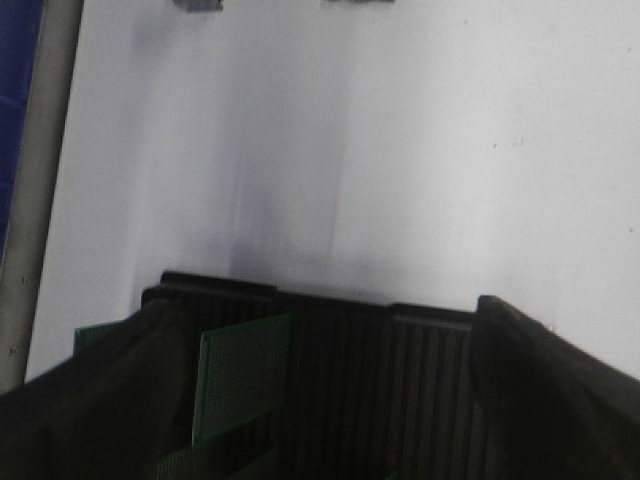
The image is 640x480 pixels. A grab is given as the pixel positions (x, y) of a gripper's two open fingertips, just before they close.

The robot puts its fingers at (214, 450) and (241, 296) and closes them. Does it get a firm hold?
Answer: Yes

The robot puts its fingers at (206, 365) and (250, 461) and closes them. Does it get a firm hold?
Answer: No

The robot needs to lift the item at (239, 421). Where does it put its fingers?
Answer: [[226, 445], [253, 308]]

